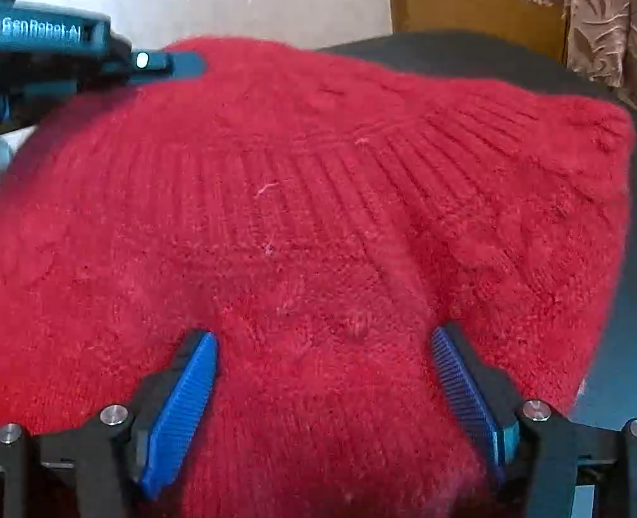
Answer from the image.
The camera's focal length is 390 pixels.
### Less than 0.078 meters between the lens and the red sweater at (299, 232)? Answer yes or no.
No

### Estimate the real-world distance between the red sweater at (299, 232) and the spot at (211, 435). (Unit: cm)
I get 7.8 centimeters.

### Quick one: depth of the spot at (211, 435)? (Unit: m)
Estimated at 0.094 meters.

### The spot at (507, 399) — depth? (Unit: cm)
The camera is 8.1 centimeters from the spot at (507, 399).

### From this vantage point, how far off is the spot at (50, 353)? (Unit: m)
That's 0.104 meters.

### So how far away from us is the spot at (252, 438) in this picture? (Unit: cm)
Approximately 9.6 centimeters.

